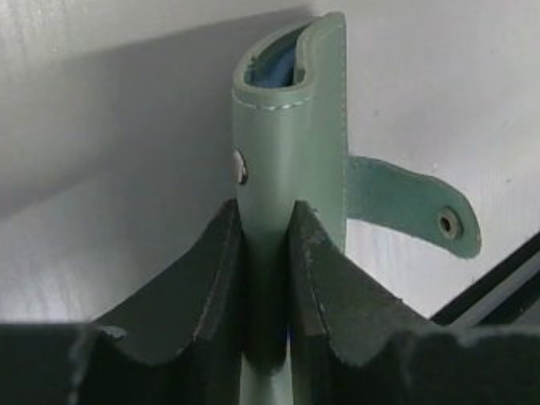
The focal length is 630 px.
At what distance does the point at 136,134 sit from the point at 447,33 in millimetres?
122

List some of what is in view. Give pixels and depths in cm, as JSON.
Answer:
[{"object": "blue card", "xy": [273, 66], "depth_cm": 13.1}, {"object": "green case", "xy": [286, 131], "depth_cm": 11.1}]

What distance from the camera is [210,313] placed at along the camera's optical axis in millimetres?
84

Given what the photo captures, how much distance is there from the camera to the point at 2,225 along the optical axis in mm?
138

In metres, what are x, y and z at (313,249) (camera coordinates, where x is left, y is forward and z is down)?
(-0.007, 0.109, 0.008)

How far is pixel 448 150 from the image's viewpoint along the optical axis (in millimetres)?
240

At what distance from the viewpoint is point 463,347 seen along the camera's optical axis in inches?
1.33

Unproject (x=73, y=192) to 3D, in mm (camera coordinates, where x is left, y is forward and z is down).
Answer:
(46, 146, -2)

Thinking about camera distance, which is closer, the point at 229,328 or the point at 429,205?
the point at 229,328

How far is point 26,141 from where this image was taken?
0.135 meters

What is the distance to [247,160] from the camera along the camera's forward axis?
0.374 ft

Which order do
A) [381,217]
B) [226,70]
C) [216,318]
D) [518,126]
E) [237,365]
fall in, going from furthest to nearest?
[518,126]
[381,217]
[226,70]
[237,365]
[216,318]

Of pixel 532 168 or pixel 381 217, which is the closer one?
pixel 381 217

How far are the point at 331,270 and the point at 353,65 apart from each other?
0.346ft

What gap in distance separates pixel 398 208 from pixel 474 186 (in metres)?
0.087

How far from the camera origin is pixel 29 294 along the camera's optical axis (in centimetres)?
14.8

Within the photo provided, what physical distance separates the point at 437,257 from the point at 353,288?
176 millimetres

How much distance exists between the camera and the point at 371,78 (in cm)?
19.7
